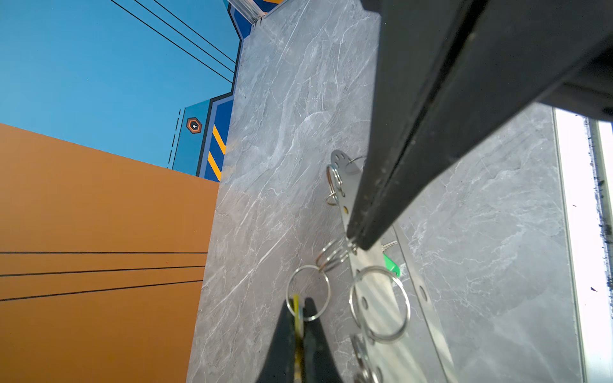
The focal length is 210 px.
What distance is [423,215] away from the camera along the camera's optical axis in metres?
0.313

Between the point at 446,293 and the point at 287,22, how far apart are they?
714mm

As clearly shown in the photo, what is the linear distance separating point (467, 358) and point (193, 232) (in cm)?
62.2

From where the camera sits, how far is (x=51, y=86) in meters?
0.418

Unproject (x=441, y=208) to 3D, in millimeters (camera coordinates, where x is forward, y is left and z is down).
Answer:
(301, -200, 27)

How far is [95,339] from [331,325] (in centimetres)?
49.6

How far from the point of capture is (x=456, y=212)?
0.950ft

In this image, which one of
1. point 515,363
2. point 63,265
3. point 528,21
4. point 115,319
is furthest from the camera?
point 115,319

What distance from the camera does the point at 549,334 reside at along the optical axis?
8.73 inches

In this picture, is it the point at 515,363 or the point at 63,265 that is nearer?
the point at 515,363

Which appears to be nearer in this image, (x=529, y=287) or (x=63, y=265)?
(x=529, y=287)

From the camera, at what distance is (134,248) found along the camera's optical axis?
508 mm

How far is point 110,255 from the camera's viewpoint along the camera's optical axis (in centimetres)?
47.4

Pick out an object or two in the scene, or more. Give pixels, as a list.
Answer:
- keyring [374,298]

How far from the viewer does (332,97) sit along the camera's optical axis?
46.3cm

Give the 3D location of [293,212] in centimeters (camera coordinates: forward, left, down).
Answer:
(46.8, 1.3, 5.0)

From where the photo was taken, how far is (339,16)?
502 millimetres

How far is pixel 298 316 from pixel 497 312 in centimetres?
29.8
